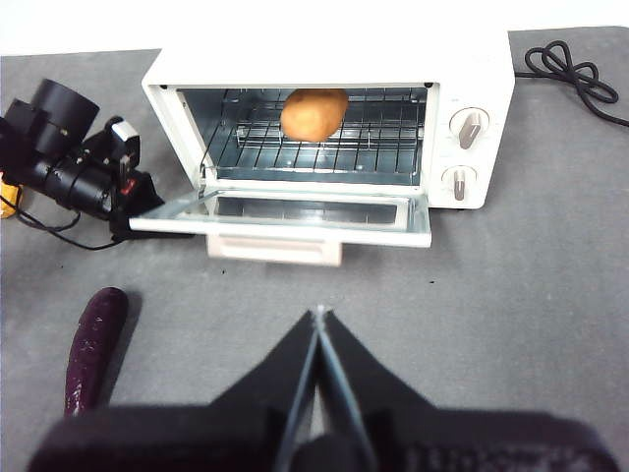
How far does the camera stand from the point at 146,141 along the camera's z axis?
710mm

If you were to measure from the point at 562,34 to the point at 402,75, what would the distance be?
54.3 cm

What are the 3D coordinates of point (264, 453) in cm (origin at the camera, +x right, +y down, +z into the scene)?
(-0.7, 2.7, 5.5)

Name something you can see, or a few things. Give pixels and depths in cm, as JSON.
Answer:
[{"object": "oven", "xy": [472, 59], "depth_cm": 41.4}, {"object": "table", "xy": [511, 296], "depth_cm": 48.9}, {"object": "potato", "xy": [313, 115], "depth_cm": 46.6}]

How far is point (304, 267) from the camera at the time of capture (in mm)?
535

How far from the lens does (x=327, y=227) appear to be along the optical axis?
44.3 centimetres

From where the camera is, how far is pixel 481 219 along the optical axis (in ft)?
1.820

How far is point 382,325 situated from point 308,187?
193 mm

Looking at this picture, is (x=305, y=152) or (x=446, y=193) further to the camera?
(x=305, y=152)

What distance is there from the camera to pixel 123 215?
48.6 cm

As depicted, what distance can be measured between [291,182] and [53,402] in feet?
1.156

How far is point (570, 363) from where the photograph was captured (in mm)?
439

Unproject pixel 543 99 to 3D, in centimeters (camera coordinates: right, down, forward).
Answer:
(33.6, -20.5, 67.8)

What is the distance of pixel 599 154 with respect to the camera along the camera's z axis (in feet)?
1.977

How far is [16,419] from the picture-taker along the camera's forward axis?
45.5 cm

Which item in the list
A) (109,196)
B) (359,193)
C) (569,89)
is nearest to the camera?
(109,196)

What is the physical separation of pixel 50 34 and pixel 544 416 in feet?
3.548

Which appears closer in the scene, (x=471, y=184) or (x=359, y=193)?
(x=471, y=184)
